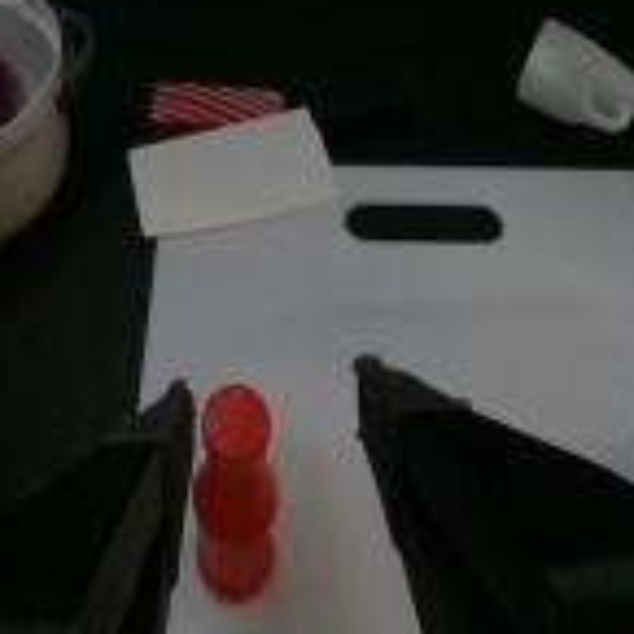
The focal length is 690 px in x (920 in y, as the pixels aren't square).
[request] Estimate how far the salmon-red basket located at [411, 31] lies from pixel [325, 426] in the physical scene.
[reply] not in the image
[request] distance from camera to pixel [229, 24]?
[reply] about 0.434 m
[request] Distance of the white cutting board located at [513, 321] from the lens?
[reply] about 0.329 m
